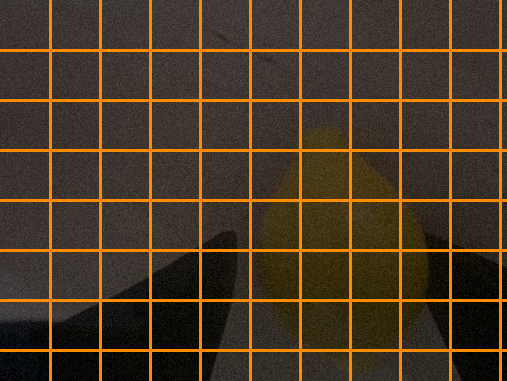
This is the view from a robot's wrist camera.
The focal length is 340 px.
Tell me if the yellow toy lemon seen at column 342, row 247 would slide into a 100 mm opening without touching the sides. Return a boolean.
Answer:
true
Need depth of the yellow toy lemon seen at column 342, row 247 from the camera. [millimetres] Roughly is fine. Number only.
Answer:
76
